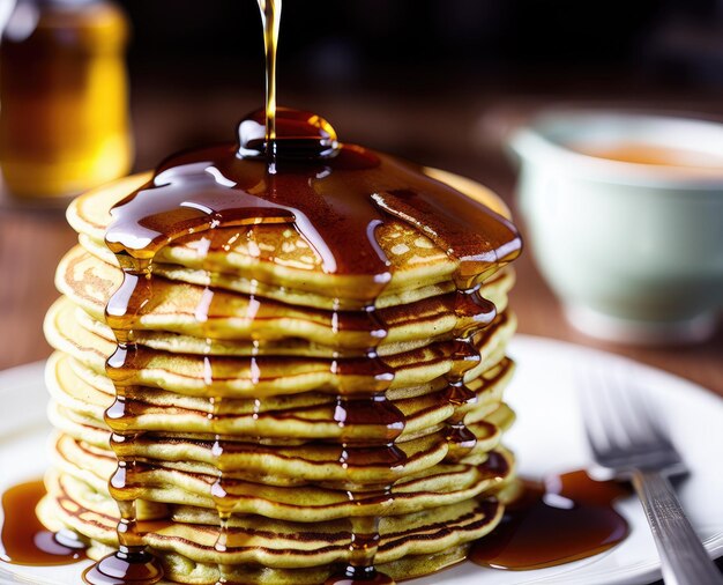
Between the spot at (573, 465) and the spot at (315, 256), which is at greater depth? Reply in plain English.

The spot at (573, 465) lies farther out.

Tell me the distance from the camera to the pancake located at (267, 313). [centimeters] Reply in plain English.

Around 41.5 centimetres.

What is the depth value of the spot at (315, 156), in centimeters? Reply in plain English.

Somewhere near 46.1 centimetres.

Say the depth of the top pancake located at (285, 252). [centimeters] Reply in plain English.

The camera is 42.0 centimetres from the top pancake located at (285, 252).

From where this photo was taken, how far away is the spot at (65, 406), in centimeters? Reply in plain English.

Looks like 45.2 centimetres.

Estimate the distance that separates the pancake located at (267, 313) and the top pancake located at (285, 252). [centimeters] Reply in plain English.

Around 1.7 centimetres, point to point.

